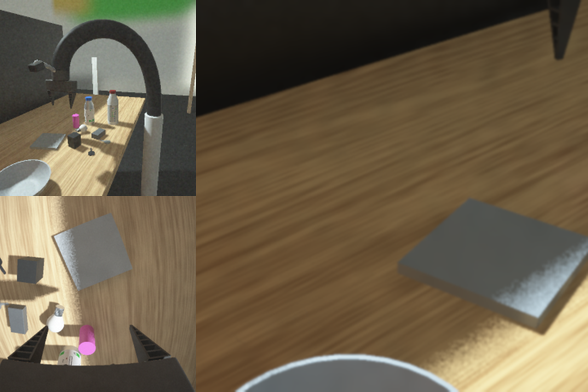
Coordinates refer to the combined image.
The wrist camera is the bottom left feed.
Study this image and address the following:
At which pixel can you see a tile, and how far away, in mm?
[93, 251], 262 mm

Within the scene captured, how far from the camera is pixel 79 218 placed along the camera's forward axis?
0.820ft

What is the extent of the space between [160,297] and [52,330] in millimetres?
218

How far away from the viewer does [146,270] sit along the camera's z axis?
0.942ft

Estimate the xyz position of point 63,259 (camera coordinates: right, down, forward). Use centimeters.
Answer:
(-6.0, -6.0, 27.1)

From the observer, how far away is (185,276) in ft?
0.97

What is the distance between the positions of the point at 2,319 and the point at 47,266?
0.523 ft

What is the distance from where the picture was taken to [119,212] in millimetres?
251

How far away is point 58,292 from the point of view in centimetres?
29.0

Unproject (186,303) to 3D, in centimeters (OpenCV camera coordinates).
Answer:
(19.6, 2.4, 31.7)

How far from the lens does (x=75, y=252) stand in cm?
26.0

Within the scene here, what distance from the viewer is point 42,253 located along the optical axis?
26.5 cm

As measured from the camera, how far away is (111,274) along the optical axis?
276 mm

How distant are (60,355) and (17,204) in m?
0.30

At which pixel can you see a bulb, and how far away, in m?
(56, 319), 0.277 m

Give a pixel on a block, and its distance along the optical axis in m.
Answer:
[30,270], 0.228 m

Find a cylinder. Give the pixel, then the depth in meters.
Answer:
(87, 340), 0.264 meters
